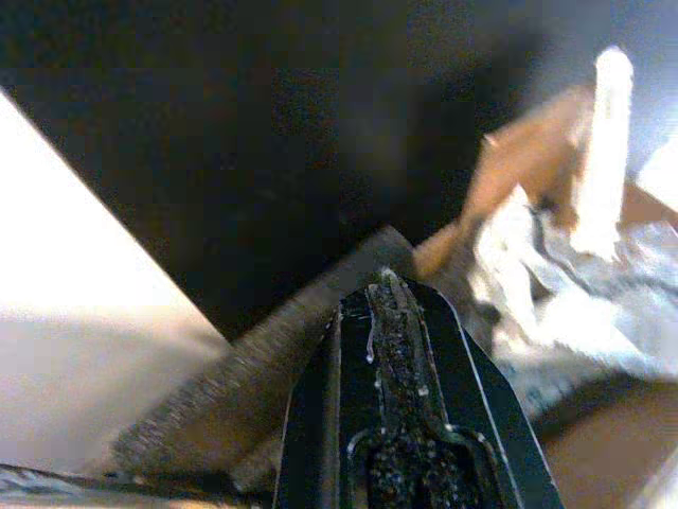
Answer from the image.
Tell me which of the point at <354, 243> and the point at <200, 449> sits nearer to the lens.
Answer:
The point at <200, 449>, by the look of it.
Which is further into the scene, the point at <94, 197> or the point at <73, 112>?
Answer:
The point at <94, 197>, I'd say.
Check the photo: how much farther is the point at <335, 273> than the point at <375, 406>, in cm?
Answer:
Estimated 21.8 centimetres.
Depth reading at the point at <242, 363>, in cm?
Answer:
I'd estimate 26.3 centimetres.
